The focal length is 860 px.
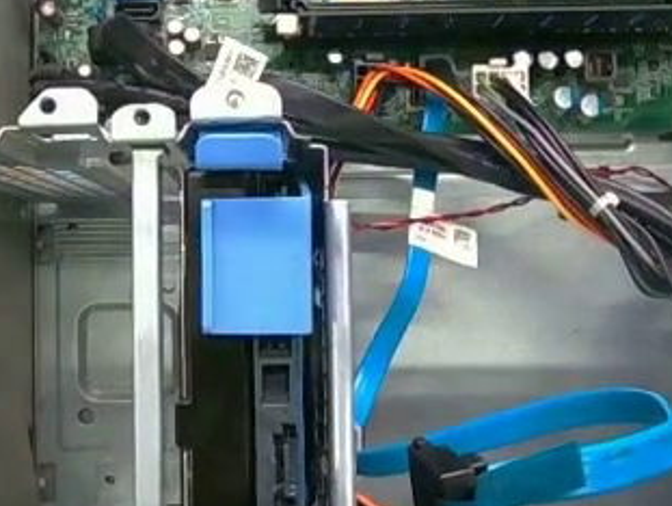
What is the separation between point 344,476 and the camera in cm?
17.4

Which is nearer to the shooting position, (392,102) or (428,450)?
(428,450)

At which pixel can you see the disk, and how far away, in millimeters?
[258,347], 166 millimeters

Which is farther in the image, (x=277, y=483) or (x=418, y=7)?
(x=418, y=7)

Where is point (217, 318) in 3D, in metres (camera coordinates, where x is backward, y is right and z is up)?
(-0.161, -0.023, -0.012)

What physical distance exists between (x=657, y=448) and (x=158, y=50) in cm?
16.4

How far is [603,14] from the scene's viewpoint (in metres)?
0.284

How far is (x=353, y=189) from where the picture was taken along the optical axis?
31.8 cm

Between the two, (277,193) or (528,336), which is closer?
(277,193)

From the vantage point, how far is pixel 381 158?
253 millimetres

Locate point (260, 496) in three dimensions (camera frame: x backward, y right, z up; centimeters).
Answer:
(-16.6, -1.5, -4.7)

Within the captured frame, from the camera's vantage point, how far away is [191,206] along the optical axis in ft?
0.540

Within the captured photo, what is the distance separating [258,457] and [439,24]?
0.572 feet

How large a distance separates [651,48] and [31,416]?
0.255 meters

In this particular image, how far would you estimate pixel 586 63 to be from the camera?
0.305 metres

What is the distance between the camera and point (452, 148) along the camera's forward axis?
0.836 ft

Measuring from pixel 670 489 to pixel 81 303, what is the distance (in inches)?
9.02

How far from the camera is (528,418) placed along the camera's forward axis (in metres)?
0.203
